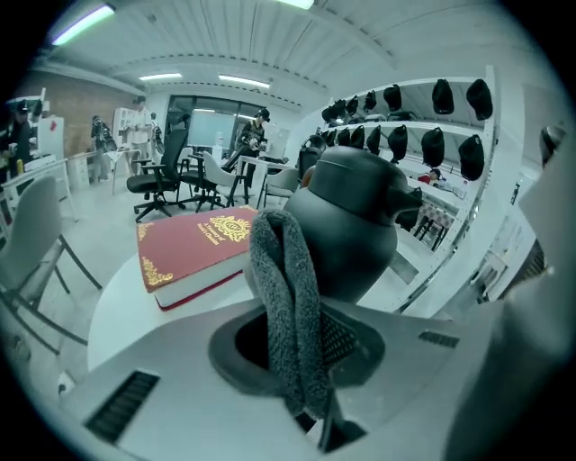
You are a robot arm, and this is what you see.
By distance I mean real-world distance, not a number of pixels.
* **point-to-point distance the point at (x=212, y=303)–the point at (x=269, y=140):** 503.2 cm
* **the point at (x=391, y=119) to the point at (x=229, y=236) dist:** 161.7 cm
* **distance between the point at (x=193, y=221) and the point at (x=228, y=228):** 7.4 cm
* **the point at (x=193, y=221) observed depth:** 24.1 cm
* **distance from camera to the point at (x=228, y=228):** 26.0 cm
